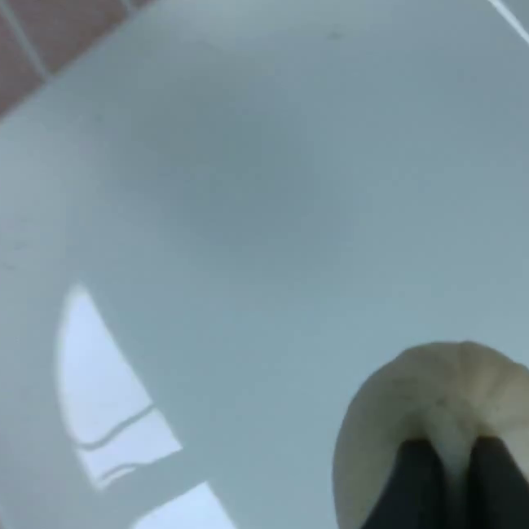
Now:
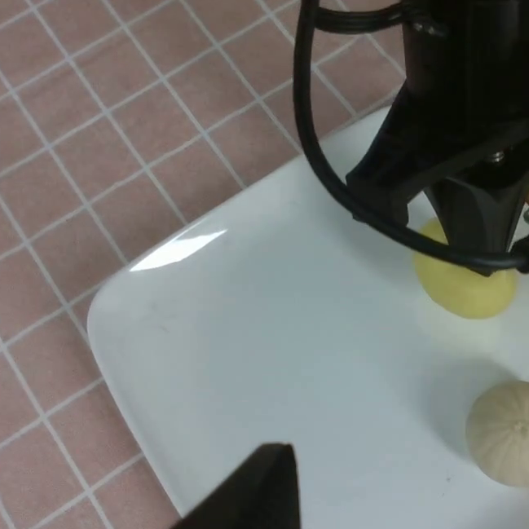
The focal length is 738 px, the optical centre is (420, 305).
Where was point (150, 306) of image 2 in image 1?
[2, 227]
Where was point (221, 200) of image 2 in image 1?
[97, 38]
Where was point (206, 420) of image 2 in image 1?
[92, 406]
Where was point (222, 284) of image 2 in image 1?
[103, 188]
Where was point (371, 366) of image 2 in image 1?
[330, 331]
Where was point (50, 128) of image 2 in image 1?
out of view
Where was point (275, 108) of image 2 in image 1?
out of view
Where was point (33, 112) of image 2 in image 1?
out of view
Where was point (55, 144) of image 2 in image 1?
out of view
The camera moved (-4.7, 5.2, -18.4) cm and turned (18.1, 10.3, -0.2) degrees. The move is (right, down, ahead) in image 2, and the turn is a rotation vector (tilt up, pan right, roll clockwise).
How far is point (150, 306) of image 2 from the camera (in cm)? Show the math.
In image 1: (2, 227)
Lens distortion: small
Corrected for the turn = (2, 227) rotated by (-18.1, -10.3, 0.2) degrees = (-206, 467)
Shift in x = -206 - 150 = -356 px
Pixels from centre = -206 - 420 = -626 px
Depth = (focal length · move right - pixels from centre · move ahead) / shift = (738 · (-4.7) - (-626) · (-18.4)) / (-356) = (-3468.6 - 11518.4) / (-356) = -14987 / (-356) = 42.1 cm
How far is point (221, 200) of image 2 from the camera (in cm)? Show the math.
In image 1: (97, 38)
Lens distortion: small
Corrected for the turn = (97, 38) rotated by (-18.1, -10.3, 0.2) degrees = (-49, 268)
Shift in x = -49 - 221 = -270 px
Pixels from centre = -49 - 420 = -469 px
Depth = (focal length · move right - pixels from centre · move ahead) / shift = (738 · (-4.7) - (-469) · (-18.4)) / (-270) = (-3468.6 - 8629.6) / (-270) = -12098.2 / (-270) = 44.8 cm
